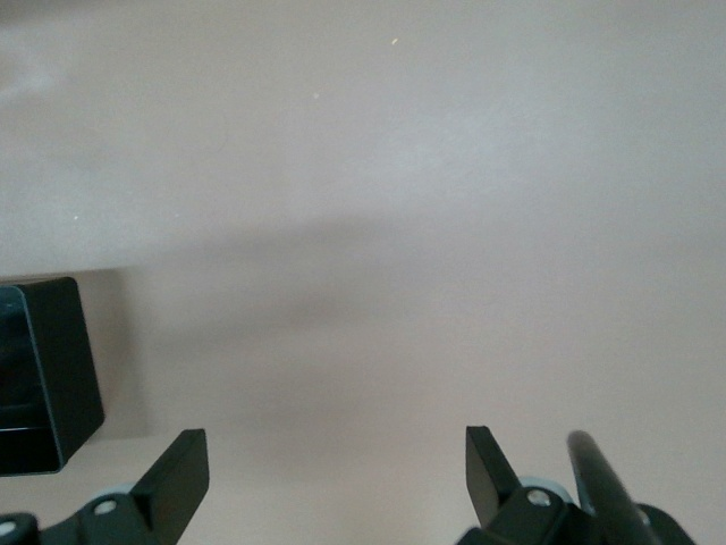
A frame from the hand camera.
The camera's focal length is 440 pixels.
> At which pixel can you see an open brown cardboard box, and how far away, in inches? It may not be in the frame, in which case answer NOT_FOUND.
NOT_FOUND
> distance camera the box
No need to be exact. It may not be in the frame, in which case answer NOT_FOUND.
Somewhere near 20 inches.
> How far is point 378,168 from where the picture was taken? No need to be exact.
Around 22 inches.
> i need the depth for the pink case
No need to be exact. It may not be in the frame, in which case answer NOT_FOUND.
NOT_FOUND
> dist point 390,285 to point 666,206? No need to be exact.
Roughly 14 inches.
